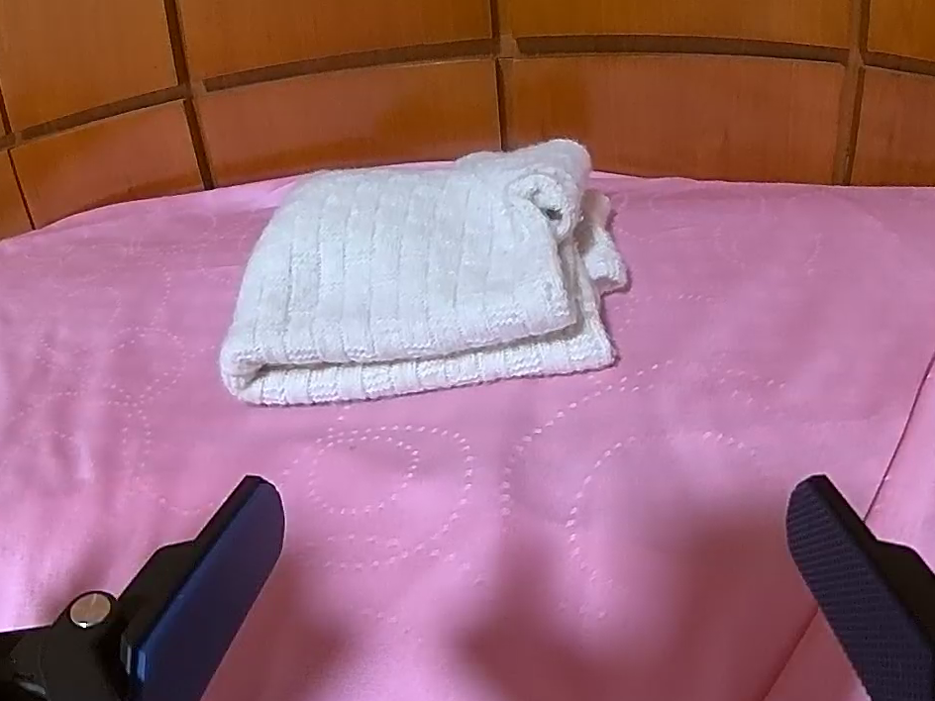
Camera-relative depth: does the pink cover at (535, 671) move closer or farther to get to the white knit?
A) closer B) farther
B)
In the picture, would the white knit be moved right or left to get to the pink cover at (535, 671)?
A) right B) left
A)
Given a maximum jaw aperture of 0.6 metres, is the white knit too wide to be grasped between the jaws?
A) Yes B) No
B)
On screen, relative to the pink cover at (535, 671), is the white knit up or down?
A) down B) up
B)
